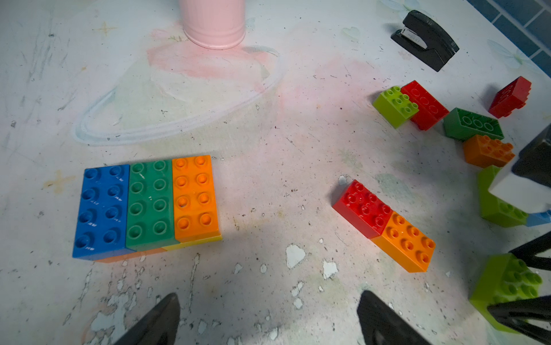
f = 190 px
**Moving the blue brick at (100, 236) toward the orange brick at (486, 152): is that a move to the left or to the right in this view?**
right

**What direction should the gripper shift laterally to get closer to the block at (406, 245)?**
right

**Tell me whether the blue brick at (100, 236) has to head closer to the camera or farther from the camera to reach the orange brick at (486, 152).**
farther

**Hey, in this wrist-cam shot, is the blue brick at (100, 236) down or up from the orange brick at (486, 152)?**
down

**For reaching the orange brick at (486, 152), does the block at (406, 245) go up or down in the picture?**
up

